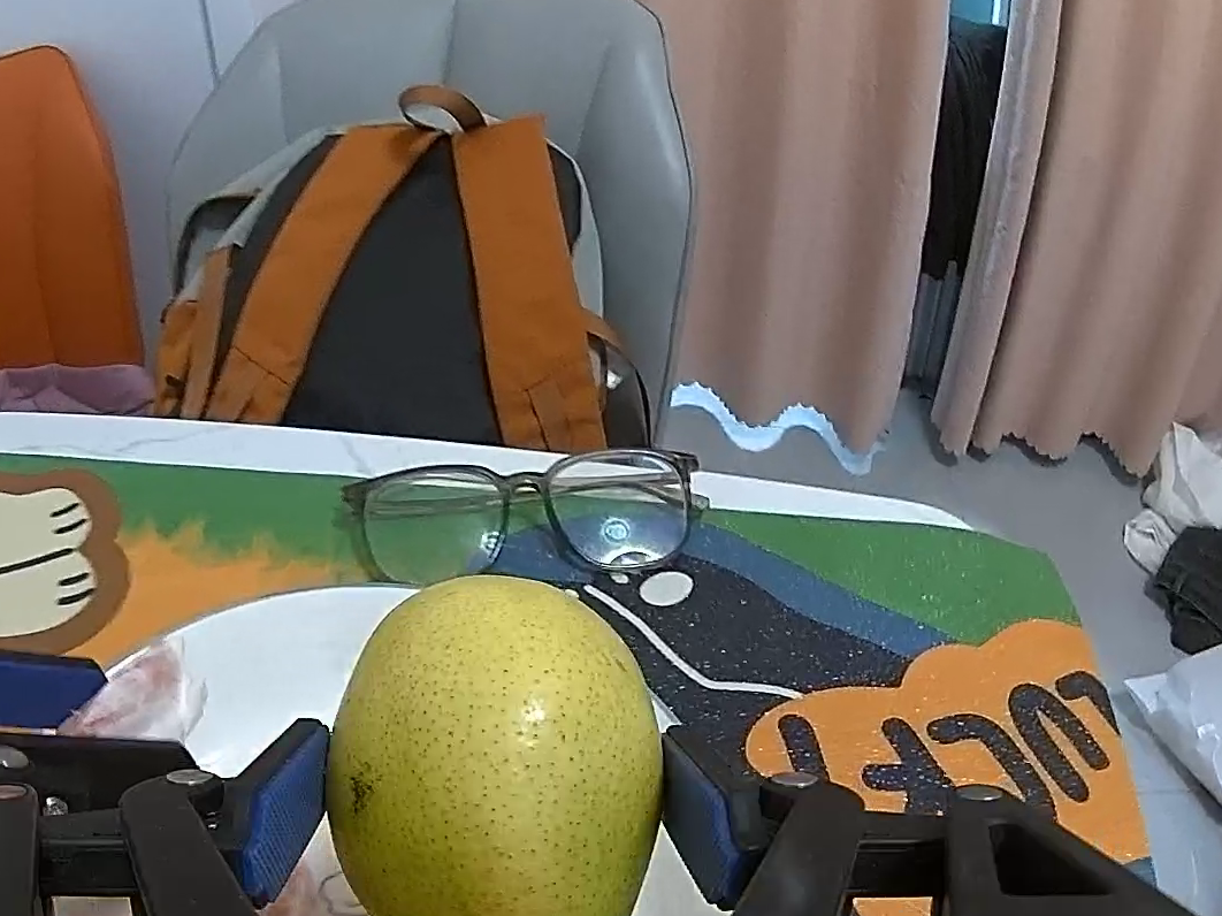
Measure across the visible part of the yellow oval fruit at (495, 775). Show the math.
True span ≈ 5.0 cm
Endpoints: (328, 775), (659, 775)
Span in the image = 659 - 328 = 331 px
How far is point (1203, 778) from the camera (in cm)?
88.7
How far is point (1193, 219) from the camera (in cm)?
105.2
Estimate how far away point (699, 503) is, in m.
0.33
